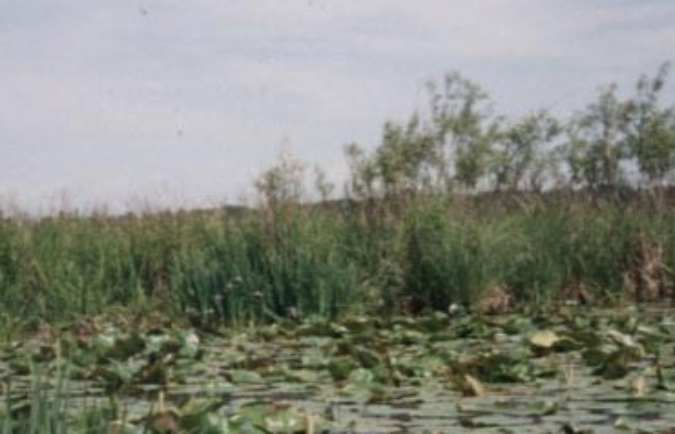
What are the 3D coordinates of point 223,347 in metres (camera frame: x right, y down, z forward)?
(-0.71, 0.81, 6.41)

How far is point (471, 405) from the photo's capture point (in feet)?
13.5

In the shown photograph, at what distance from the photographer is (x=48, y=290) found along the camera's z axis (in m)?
7.78

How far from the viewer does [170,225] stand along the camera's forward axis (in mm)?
9264

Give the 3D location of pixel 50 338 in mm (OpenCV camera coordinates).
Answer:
(-1919, 810, 6888)

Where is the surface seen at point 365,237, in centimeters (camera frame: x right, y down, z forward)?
(22, 18, 853)

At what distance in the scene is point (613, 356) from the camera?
15.5 feet

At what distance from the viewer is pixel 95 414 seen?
1.71m

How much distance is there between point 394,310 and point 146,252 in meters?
2.31

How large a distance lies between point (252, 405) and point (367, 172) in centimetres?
592

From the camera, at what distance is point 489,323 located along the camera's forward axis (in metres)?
6.72

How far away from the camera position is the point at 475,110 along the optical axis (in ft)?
101

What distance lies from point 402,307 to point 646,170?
144 inches

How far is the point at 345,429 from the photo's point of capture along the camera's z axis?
3.78 m

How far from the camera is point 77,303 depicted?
314 inches
